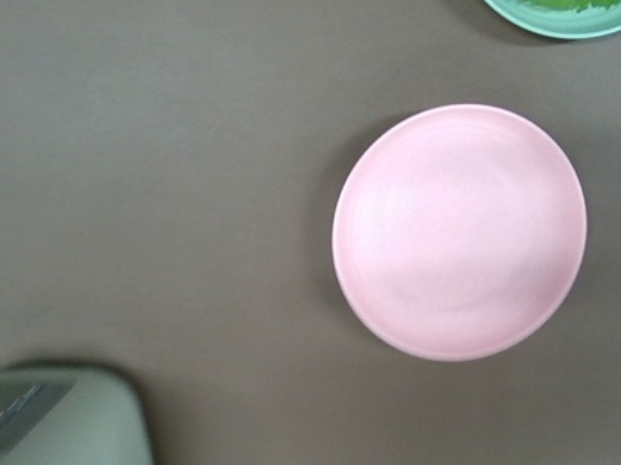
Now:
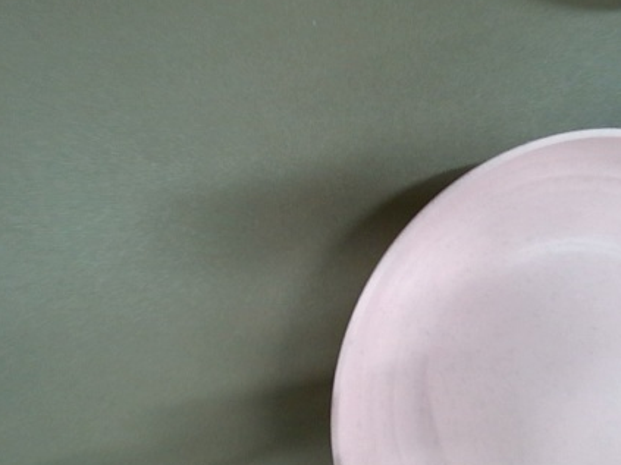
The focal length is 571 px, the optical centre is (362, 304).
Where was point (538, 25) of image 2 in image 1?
[477, 45]
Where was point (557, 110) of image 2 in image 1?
[479, 90]
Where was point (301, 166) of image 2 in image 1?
[346, 93]
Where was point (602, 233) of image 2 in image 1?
[487, 158]
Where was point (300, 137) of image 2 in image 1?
[348, 79]
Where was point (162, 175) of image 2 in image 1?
[281, 84]
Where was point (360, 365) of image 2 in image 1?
[353, 193]
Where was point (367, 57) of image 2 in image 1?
[388, 46]
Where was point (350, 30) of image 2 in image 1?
[383, 31]
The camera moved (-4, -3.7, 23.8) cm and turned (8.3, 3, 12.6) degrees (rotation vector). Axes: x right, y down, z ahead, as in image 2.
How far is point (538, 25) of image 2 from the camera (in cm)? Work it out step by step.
Same point in image 1: (477, 45)
Lens distortion: small
Without the rotation = (477, 45) rotated by (-8.3, -3, -12.6) degrees = (394, 126)
Disparity in x = 394 − 538 = -144 px
Pixels from centre = 394 − 362 = 32 px
Depth = (focal length × move right − pixels from centre × move ahead) / disparity = (571 × (-4) − 32 × 23.8) / (-144) = (-2284 − 761.6) / (-144) = -3045.6 / (-144) = 21.1 cm
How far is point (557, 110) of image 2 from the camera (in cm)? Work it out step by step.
Same point in image 1: (479, 90)
Lens distortion: small
Without the rotation = (479, 90) rotated by (-8.3, -3, -12.6) degrees = (406, 165)
Disparity in x = 406 − 557 = -151 px
Pixels from centre = 406 − 362 = 44 px
Depth = (focal length × move right − pixels from centre × move ahead) / disparity = (571 × (-4) − 44 × 23.8) / (-151) = (-2284 − 1047.2) / (-151) = -3331.2 / (-151) = 22.1 cm
